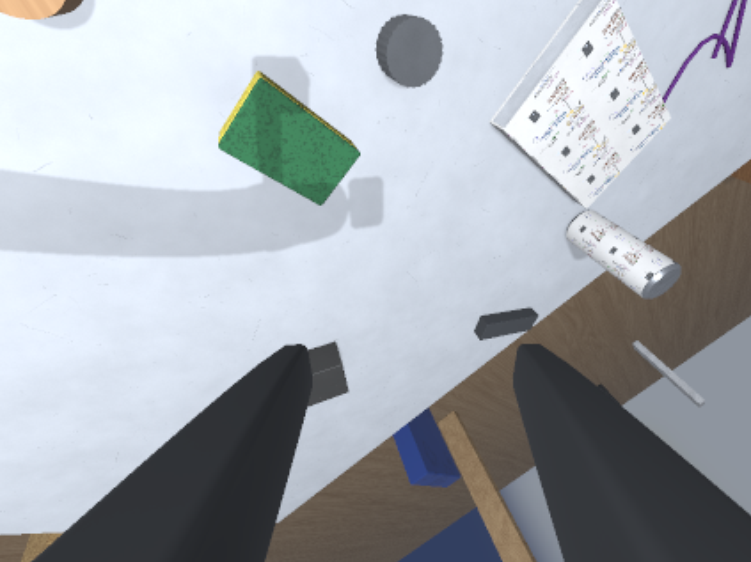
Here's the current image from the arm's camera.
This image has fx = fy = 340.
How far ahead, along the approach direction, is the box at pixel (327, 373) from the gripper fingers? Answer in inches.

9

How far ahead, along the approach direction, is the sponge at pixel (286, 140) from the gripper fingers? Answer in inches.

7

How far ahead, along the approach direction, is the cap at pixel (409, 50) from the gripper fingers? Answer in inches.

8

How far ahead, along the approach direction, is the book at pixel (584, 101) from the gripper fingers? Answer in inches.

11

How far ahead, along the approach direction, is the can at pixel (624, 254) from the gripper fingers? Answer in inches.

12

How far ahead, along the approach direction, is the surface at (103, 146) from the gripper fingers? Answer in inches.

6

